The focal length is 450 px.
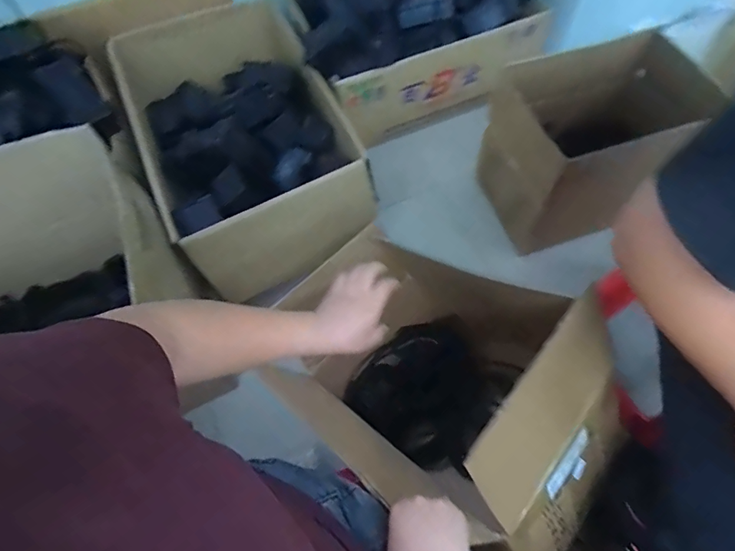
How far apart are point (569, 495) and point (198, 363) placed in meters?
0.543

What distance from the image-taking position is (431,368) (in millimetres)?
966

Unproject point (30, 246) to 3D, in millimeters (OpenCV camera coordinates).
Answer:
(-806, -70, 1125)

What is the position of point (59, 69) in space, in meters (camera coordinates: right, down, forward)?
(-0.720, -0.484, 1.084)

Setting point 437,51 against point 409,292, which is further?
point 437,51

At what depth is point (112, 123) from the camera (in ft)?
3.980

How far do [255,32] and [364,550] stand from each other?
144.7 cm

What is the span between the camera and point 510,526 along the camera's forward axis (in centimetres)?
55.2

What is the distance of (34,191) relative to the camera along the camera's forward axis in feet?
3.334

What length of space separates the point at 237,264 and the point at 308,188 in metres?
0.267

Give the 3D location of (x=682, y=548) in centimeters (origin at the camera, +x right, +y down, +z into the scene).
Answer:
(38.2, 33.1, 54.5)

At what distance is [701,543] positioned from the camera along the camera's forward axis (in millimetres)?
530

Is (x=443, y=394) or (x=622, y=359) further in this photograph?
(x=622, y=359)

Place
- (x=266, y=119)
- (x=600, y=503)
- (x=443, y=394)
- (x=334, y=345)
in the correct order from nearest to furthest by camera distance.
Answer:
1. (x=334, y=345)
2. (x=600, y=503)
3. (x=443, y=394)
4. (x=266, y=119)

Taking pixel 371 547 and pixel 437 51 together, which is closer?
pixel 371 547

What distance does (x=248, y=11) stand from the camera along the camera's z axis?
134.3 centimetres

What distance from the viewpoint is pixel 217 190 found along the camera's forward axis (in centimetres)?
104.5

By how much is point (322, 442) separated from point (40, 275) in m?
0.960

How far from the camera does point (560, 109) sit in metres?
1.228

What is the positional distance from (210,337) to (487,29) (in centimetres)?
122.2

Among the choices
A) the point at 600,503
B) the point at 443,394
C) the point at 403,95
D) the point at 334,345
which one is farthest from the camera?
the point at 403,95

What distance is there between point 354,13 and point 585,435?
1038 millimetres

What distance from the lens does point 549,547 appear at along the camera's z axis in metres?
0.623
